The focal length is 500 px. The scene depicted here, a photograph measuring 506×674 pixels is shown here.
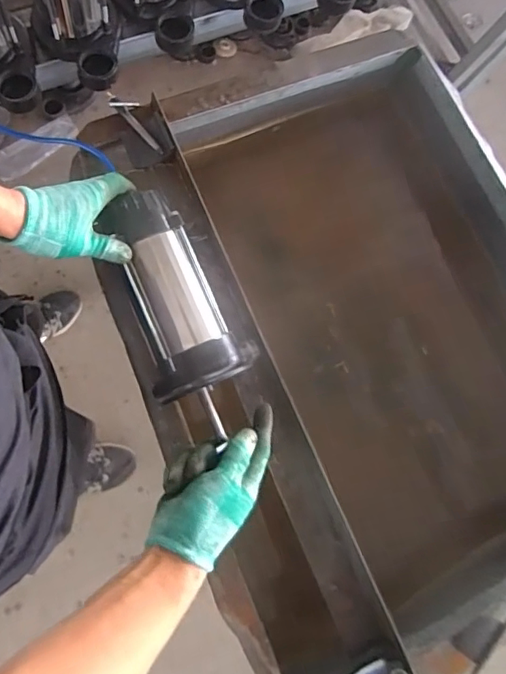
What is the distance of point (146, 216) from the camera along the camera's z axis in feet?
1.802

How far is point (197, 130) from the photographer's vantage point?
71.2 centimetres

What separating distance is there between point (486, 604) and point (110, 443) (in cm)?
90.5

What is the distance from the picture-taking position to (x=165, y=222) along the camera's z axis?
1.813 ft

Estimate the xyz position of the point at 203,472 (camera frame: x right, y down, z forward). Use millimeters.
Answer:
(-52, 127, 523)

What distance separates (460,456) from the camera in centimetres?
83.0

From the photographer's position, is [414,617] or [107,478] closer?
[414,617]

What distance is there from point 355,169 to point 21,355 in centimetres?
67.8

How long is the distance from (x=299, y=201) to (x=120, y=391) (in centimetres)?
77.4

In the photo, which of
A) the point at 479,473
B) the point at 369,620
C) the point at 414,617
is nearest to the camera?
the point at 369,620

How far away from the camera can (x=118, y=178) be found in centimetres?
52.9

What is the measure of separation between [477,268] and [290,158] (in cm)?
35.5

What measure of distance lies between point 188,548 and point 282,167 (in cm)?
64.6

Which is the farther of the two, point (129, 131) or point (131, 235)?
point (129, 131)

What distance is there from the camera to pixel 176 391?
0.531 m

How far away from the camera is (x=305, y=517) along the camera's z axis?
639 mm

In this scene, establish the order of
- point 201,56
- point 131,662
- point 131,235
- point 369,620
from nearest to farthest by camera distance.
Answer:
point 131,662 < point 131,235 < point 369,620 < point 201,56

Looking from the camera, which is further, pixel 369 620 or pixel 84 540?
pixel 84 540

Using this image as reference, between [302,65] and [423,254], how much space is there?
0.368 metres

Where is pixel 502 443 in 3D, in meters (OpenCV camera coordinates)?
(0.353, 0.142, 0.824)

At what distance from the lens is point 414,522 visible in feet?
2.639

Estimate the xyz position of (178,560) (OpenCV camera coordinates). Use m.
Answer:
(-0.069, 0.190, 0.479)

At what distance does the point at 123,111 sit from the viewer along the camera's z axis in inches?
25.00
